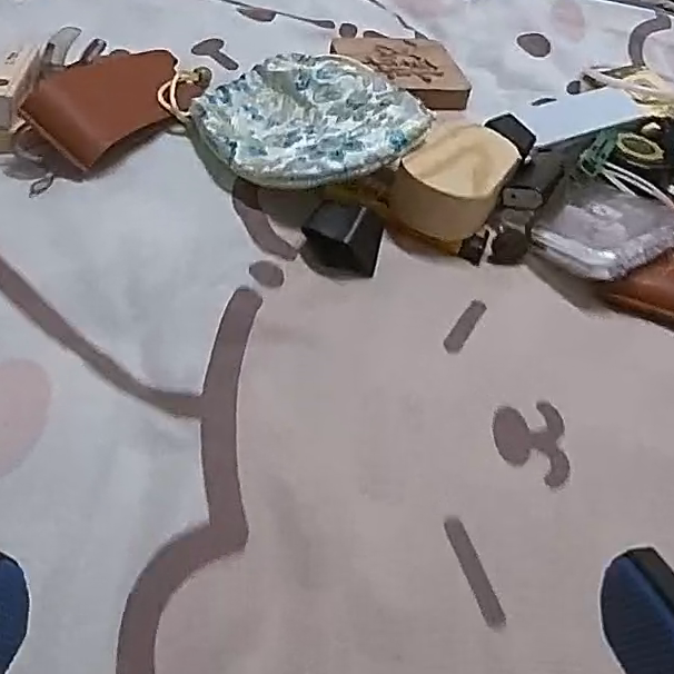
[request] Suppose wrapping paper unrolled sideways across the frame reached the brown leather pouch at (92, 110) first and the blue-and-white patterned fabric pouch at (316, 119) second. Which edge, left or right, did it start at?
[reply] left
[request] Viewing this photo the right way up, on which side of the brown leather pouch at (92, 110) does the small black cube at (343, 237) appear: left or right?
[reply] right
